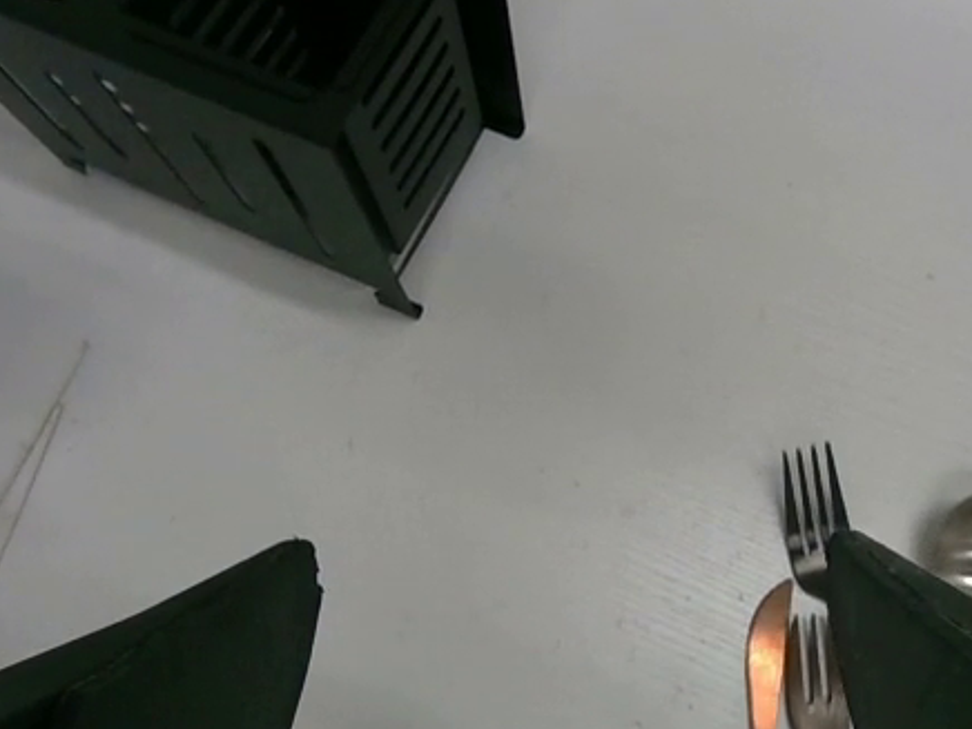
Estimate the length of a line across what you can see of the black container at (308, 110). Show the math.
Physical span ≈ 20.9 cm
Edges: (10, 108), (520, 108)
Span in pixels = 520 - 10 = 510 px
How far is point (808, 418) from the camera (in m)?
0.37
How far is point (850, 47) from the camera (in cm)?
42.4
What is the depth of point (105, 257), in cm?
39.5
